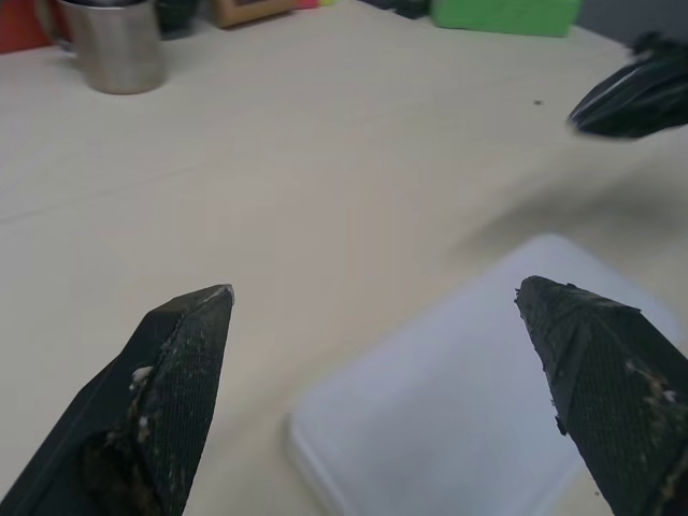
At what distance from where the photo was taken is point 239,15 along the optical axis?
50.7cm

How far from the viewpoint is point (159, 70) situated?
37.9 centimetres

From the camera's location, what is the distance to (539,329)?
0.305 ft

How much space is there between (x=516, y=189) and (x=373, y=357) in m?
0.19

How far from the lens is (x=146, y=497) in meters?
0.06

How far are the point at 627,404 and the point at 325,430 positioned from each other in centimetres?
14.0

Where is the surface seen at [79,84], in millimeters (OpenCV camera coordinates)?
(-235, -159, 373)

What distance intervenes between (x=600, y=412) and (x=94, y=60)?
423 mm

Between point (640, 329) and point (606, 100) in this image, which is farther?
point (606, 100)

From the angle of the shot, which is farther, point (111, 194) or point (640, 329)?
point (111, 194)

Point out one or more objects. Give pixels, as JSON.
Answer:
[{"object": "case", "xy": [473, 409]}]

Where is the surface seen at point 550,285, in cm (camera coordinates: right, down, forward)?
(4.5, 0.5, 9.3)

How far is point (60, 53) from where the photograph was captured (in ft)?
1.34

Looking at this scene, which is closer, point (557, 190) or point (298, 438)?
point (298, 438)

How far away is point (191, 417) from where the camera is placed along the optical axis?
0.07 metres

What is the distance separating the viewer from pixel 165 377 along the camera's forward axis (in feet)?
0.21

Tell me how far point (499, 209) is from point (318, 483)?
0.728 ft

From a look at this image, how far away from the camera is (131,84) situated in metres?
0.37
